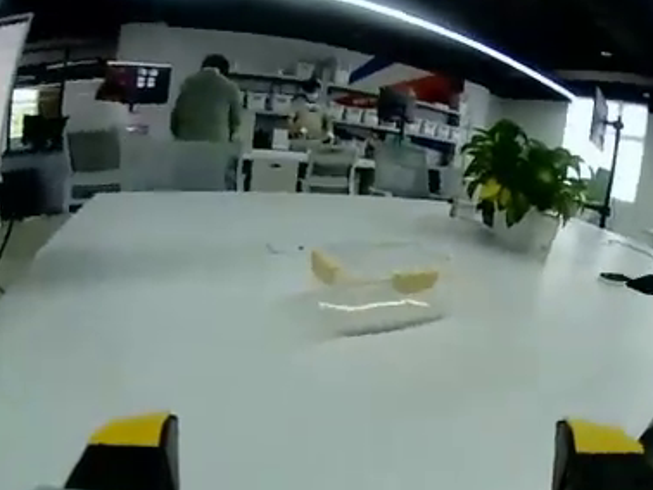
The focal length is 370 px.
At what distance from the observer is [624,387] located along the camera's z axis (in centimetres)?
30.1

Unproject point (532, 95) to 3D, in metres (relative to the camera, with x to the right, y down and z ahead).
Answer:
(3.907, -2.955, 5.815)

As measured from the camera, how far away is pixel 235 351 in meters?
0.35

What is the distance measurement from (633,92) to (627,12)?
231.8 cm

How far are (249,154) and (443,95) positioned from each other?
4913mm

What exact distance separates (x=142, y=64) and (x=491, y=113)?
6387mm

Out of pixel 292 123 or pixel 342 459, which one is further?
pixel 292 123

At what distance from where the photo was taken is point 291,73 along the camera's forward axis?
18.212 feet

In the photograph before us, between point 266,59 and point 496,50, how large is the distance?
3.59 metres

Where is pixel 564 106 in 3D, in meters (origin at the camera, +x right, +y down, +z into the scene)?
(4.237, -2.600, 5.259)

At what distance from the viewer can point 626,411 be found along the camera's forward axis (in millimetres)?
261

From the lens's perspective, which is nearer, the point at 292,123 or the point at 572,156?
the point at 572,156

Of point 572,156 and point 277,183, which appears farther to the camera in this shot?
point 277,183

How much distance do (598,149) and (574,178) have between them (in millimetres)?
1694

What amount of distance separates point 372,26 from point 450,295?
5.72 meters

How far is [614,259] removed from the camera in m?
0.92

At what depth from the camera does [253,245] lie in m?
0.67

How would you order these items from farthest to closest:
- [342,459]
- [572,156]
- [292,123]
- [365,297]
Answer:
[292,123], [572,156], [365,297], [342,459]

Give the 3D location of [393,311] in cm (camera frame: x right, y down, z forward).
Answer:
(8.7, 8.8, 47.4)

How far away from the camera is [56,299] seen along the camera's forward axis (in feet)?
1.25

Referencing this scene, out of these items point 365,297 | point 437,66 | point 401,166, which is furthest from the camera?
point 437,66

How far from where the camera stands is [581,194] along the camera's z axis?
0.75 meters

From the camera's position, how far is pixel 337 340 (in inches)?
15.44
